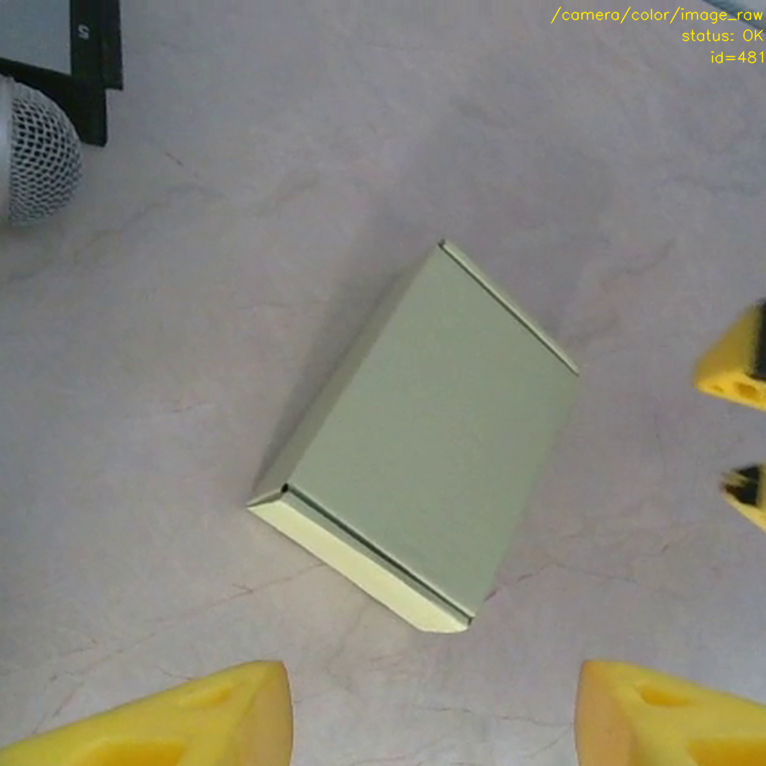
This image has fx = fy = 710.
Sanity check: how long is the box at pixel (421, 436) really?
155 mm.
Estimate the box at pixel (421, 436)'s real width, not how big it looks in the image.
105 mm.
